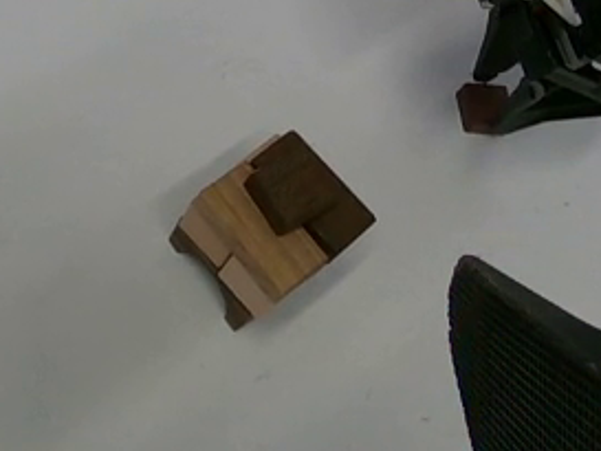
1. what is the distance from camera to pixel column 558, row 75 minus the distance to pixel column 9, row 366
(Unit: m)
0.06 metres
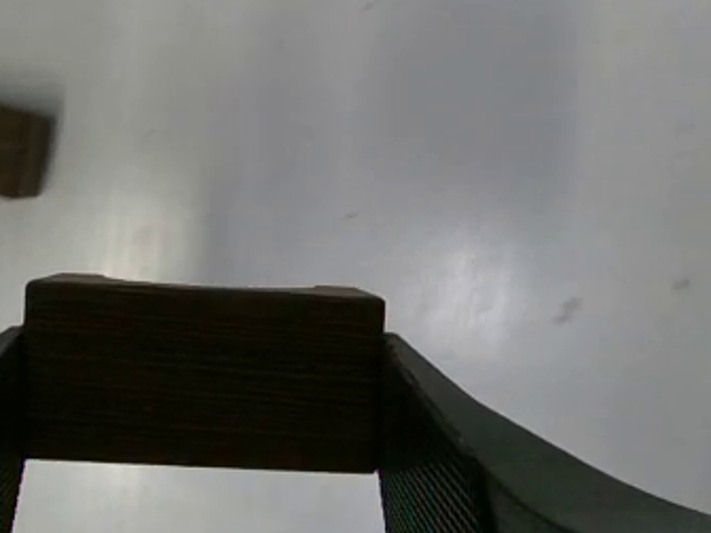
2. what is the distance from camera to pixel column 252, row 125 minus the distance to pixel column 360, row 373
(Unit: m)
0.15 metres
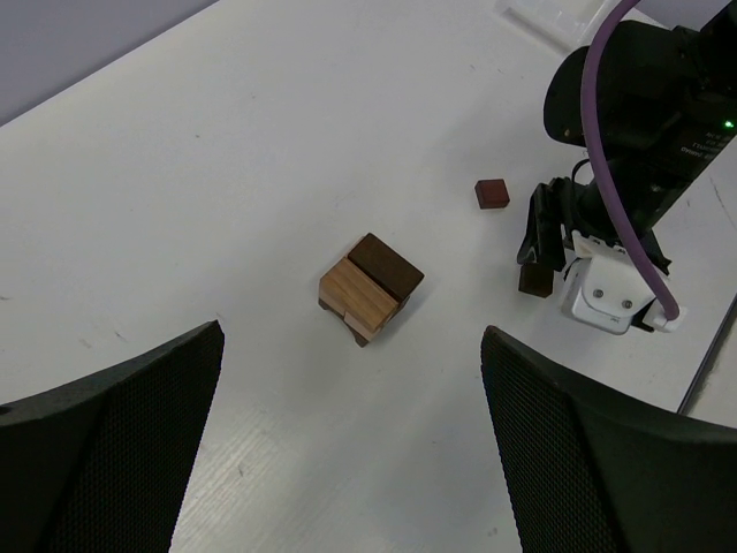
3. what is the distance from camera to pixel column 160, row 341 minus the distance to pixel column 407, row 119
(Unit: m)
-0.13 metres
